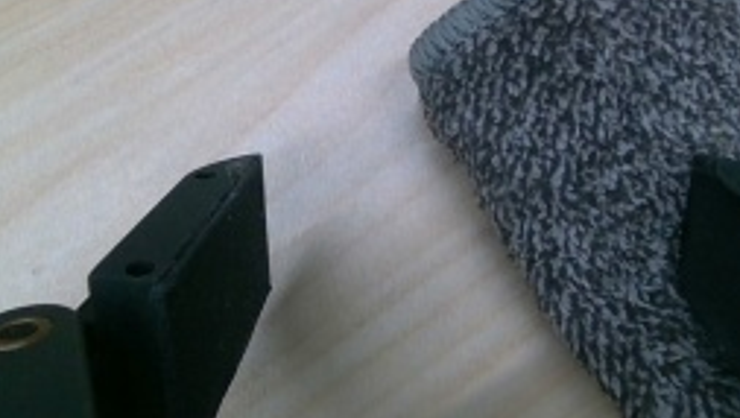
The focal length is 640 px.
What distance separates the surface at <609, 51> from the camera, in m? 0.096 m
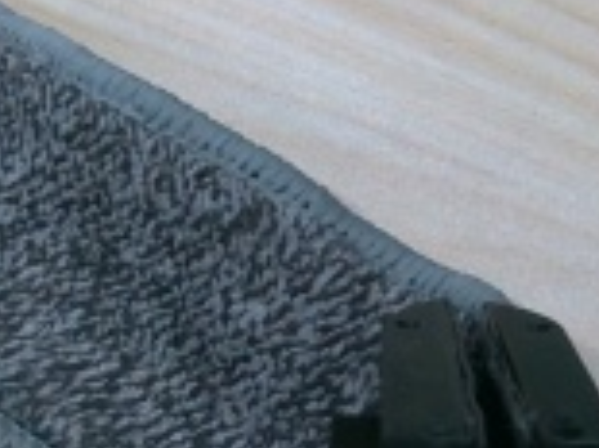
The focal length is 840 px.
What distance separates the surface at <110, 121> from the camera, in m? 0.114 m
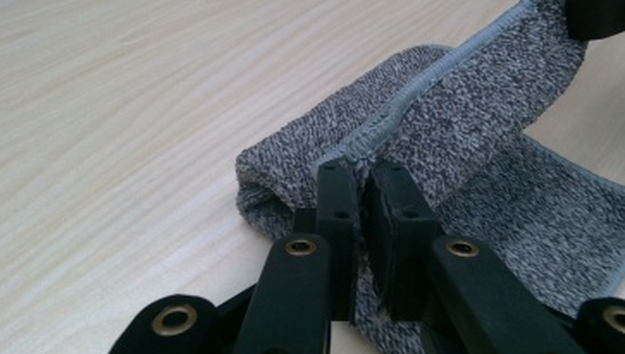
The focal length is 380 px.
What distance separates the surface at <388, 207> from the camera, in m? 0.081 m
